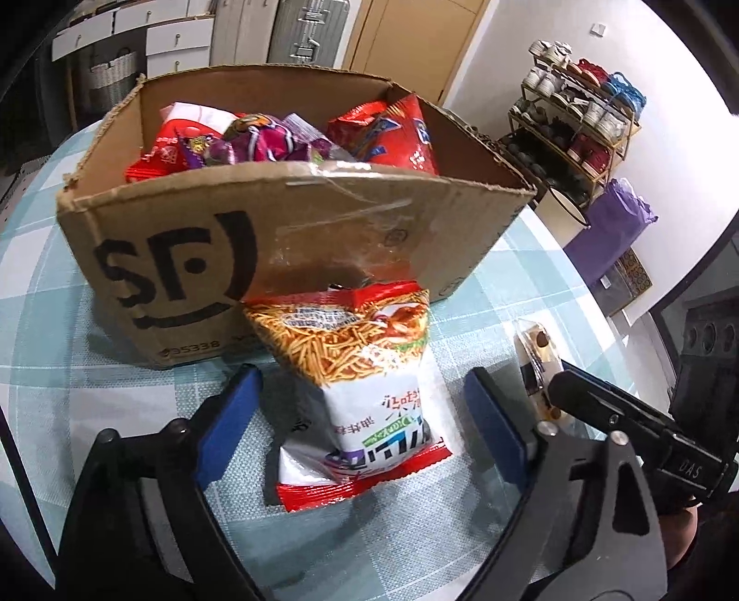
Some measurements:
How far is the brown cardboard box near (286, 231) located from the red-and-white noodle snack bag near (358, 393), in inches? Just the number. 2.2
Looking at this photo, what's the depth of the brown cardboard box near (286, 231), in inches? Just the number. 3.3
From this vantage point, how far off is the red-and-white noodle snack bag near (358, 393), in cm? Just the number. 8.6
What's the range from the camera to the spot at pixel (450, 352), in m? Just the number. 0.170
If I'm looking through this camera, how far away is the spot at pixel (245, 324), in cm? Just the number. 11.7
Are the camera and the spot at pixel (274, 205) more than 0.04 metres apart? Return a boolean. True
